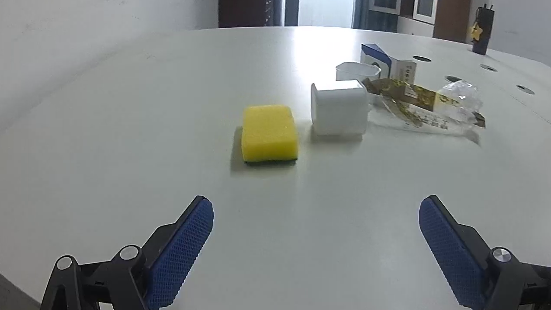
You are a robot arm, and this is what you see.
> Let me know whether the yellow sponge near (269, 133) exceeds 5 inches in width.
No
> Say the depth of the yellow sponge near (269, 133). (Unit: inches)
10.5 inches
